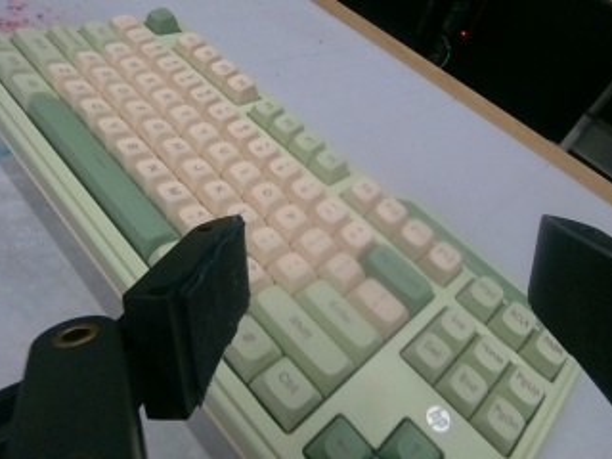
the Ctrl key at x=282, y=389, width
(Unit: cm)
approximately 2.1 centimetres
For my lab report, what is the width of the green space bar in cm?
approximately 1.7 centimetres
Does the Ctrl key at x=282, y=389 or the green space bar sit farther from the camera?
the green space bar
